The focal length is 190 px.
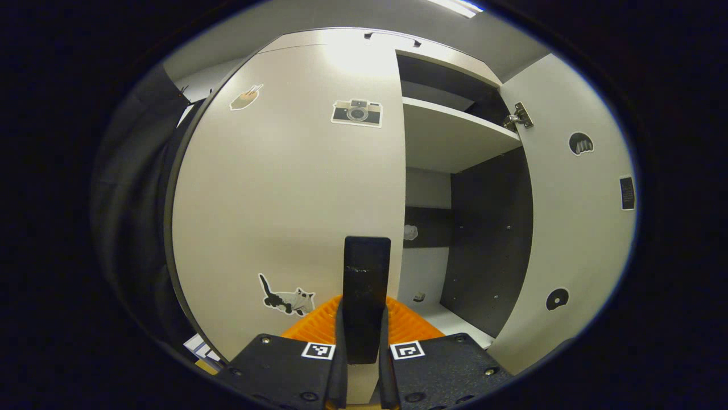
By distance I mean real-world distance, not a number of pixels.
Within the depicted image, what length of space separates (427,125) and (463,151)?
12.8 centimetres

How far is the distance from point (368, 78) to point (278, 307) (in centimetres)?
30.4

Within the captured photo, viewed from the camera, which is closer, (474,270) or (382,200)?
(382,200)

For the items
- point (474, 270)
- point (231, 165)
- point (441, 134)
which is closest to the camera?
point (231, 165)

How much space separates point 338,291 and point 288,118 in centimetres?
19.6

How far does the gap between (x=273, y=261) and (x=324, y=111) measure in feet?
0.562

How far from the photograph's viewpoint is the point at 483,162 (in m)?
0.338

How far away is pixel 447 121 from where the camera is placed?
0.212 metres

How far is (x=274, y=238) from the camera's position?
0.142 metres

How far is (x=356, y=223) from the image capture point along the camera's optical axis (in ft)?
0.496

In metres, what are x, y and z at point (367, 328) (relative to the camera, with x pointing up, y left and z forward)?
(-0.102, -0.004, 0.109)

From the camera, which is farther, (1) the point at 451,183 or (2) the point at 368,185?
(1) the point at 451,183

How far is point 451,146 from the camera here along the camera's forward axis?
11.57 inches

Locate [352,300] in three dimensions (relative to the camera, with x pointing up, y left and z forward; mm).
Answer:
(-73, 7, 112)

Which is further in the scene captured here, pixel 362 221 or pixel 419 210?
pixel 419 210

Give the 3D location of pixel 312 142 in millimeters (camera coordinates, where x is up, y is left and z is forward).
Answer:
(70, 46, 154)

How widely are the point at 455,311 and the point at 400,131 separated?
515 millimetres

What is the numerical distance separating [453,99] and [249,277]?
52.7 centimetres

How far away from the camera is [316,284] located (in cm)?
14.3

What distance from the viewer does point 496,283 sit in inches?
10.39

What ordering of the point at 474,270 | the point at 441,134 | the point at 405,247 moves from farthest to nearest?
the point at 405,247 → the point at 474,270 → the point at 441,134

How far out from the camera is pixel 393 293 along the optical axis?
0.485 ft

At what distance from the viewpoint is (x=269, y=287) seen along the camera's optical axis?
0.449 ft
